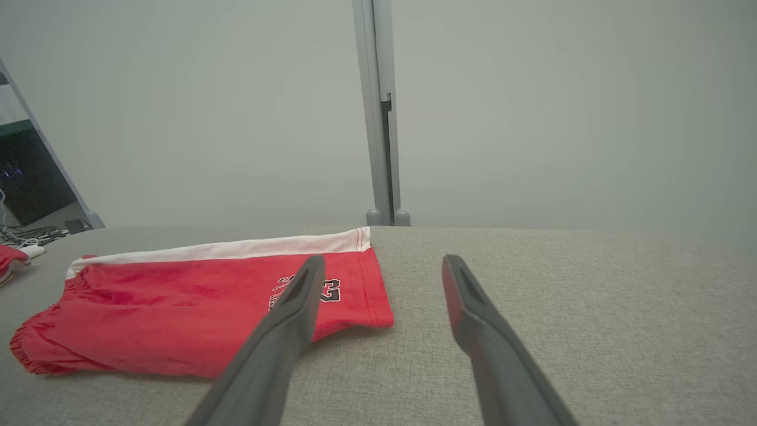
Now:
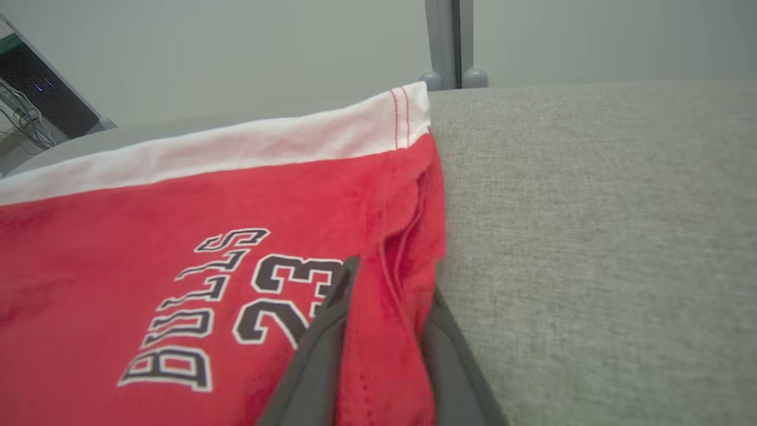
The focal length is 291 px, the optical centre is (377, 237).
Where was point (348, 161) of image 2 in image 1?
[337, 253]
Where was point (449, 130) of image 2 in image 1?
[380, 245]
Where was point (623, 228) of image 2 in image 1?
[434, 278]
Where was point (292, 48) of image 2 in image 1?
[281, 184]
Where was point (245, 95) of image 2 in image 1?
[235, 209]
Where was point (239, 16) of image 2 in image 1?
[247, 161]
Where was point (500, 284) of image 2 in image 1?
[393, 294]
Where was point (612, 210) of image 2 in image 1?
[433, 274]
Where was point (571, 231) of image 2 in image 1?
[418, 279]
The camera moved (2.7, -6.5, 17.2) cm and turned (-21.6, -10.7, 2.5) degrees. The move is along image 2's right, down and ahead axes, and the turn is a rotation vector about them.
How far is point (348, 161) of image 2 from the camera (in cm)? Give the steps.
In image 1: (337, 253)
Lens distortion: small
Without the rotation = (337, 253) rotated by (21.6, 10.7, -2.5) degrees = (390, 141)
Disparity in x = 390 - 348 = 42 px
Pixels from centre = 390 - 377 = 13 px
Depth = (focal length × move right - pixels from centre × move ahead) / disparity = (291 × 2.7 - 13 × 17.2) / 42 = (785.7 - 223.6) / 42 = 562.1 / 42 = 13.4 cm
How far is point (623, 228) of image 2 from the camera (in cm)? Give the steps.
In image 1: (434, 278)
Lens distortion: small
Without the rotation = (434, 278) rotated by (21.6, 10.7, -2.5) degrees = (495, 161)
Disparity in x = 495 - 623 = -128 px
Pixels from centre = 495 - 377 = 118 px
Depth = (focal length × move right - pixels from centre × move ahead) / disparity = (291 × 2.7 - 118 × 17.2) / (-128) = (785.7 - 2029.6) / (-128) = -1243.9 / (-128) = 9.7 cm
